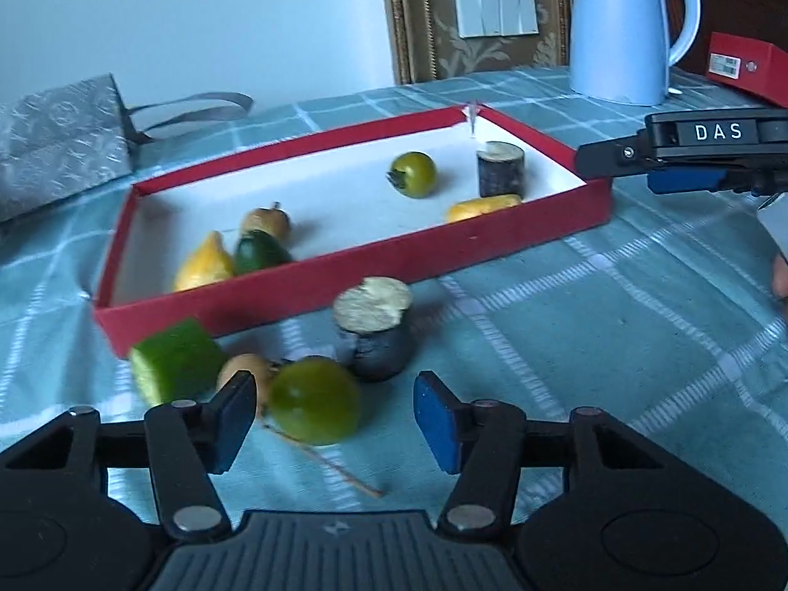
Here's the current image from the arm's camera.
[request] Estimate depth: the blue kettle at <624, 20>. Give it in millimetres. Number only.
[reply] 464
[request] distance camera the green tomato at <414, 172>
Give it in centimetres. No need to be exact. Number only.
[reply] 32
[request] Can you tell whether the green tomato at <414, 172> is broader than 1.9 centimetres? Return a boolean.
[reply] true
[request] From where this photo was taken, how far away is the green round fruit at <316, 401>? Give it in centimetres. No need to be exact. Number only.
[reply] 16
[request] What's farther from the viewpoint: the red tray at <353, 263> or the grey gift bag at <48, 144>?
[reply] grey gift bag
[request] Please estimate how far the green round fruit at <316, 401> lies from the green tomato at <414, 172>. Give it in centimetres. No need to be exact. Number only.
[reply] 20
